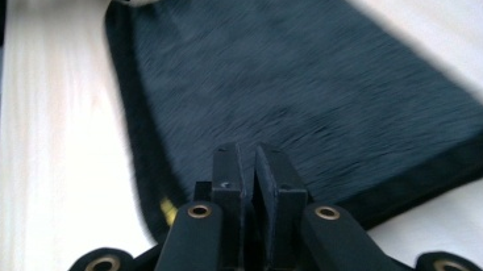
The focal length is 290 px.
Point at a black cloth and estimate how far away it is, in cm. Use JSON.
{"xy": [252, 65], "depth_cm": 17.0}
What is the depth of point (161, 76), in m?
0.180
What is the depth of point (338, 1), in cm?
18.7
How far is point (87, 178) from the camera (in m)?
0.158
